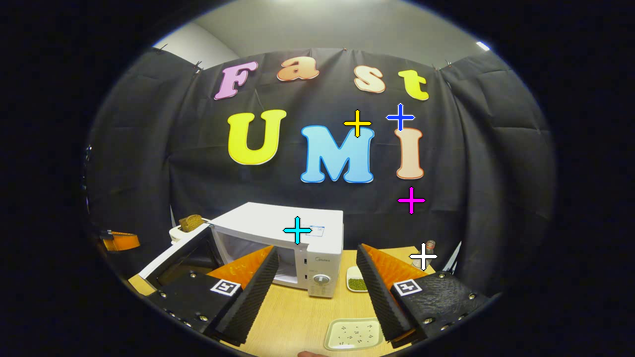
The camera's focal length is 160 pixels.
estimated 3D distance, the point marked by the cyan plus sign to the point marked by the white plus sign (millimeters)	394
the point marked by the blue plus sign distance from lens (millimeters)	653
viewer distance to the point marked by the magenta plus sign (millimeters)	689
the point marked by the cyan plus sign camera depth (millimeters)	414
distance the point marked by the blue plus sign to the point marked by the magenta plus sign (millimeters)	474
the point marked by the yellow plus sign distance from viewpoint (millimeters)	676
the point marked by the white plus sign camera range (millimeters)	349
